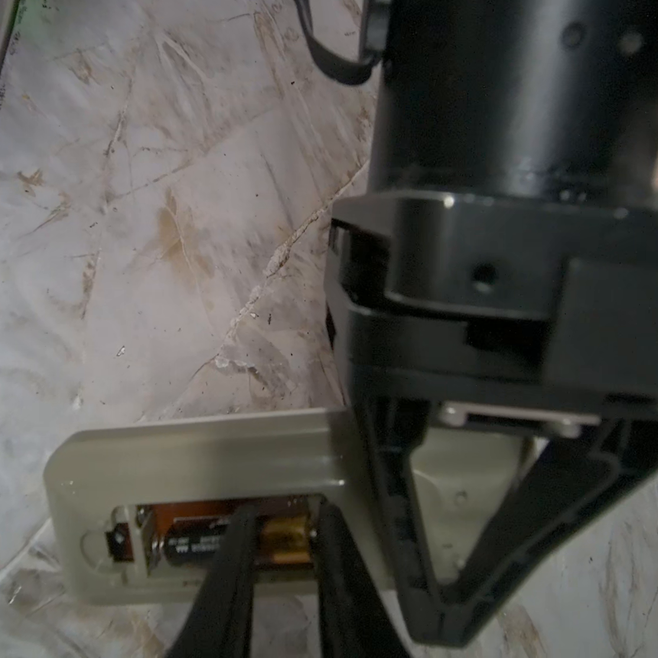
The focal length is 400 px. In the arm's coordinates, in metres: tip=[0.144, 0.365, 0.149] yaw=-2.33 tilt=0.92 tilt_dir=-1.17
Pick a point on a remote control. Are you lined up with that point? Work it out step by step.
Remote control: pixel (196, 459)
Spot straight below the gripper: (266, 522)
Gap right in the image: about -0.018 m
Gap up in the image: about 0.015 m
Image right, in the arm's axes = (cos(yaw), sin(yaw)) = (cos(-2.33), sin(-2.33)) = (-0.688, -0.725)
Image up, in the arm's axes = (-sin(yaw), cos(yaw)) = (0.725, -0.688)
Move = gap right * image right + gap up * image up = -0.018 * (-0.688, -0.725) + 0.015 * (0.725, -0.688) = (0.023, 0.003) m
New position = tip + move = (0.144, 0.365) + (0.023, 0.003) = (0.167, 0.368) m
Length of the move = sqrt(0.023^2 + 0.003^2) = 0.023 m
Lined up (within 0.02 m)? 0.023 >= 0.02, so no
